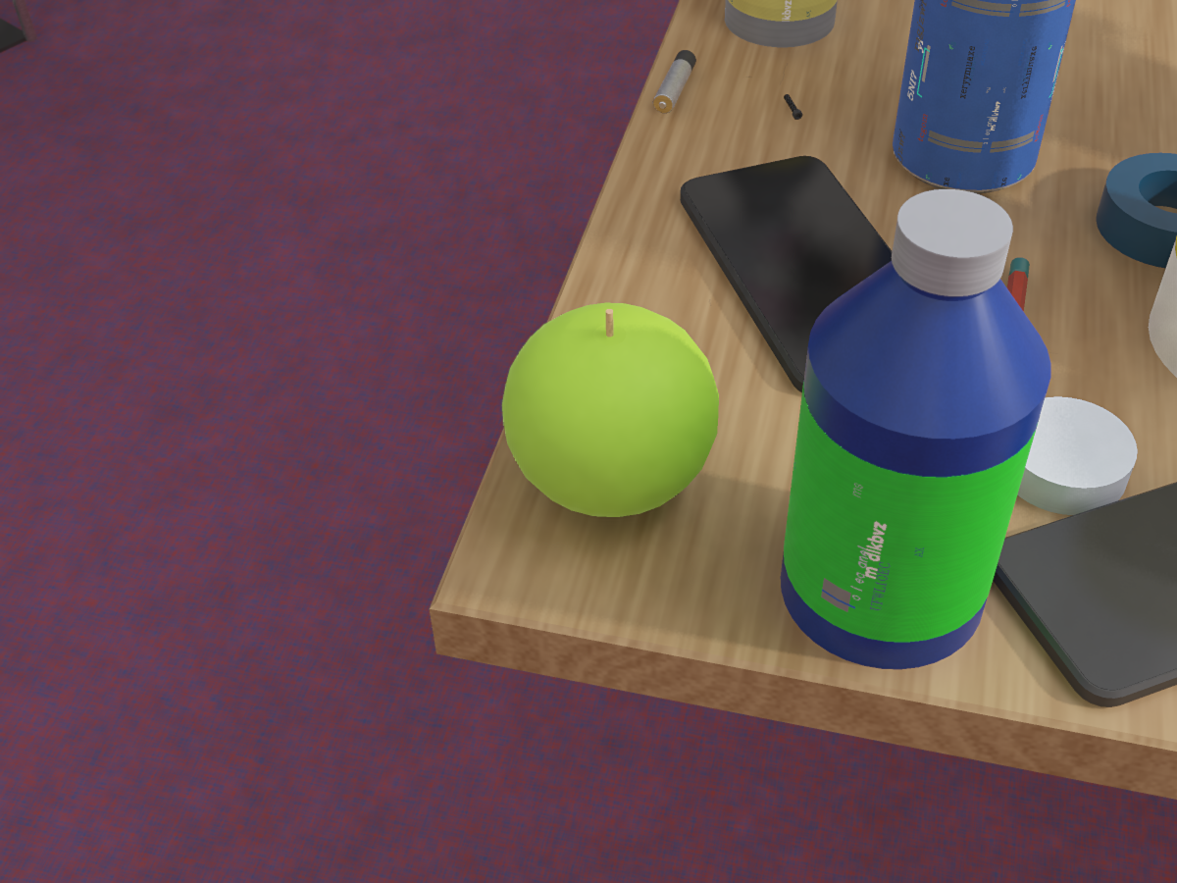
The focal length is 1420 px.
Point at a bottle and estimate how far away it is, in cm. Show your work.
Pixel: (912, 441)
Edges: (801, 396), (1027, 459)
Size in pixels = √((1027 − 801)² + (459 − 396)²) = 235 px
Physical size ≈ 6.7 cm
Distance = focal length × physical size / size in pixels = 1420 × 6.7 / 235 = 40.5 cm
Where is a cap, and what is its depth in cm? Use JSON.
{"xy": [1077, 457], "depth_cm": 50.7}
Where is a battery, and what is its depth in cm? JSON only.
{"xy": [674, 81], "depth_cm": 69.6}
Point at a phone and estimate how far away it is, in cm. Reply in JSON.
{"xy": [785, 245], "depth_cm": 60.7}
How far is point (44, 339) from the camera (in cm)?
161.9
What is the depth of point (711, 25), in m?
0.75
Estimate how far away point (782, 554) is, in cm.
49.7
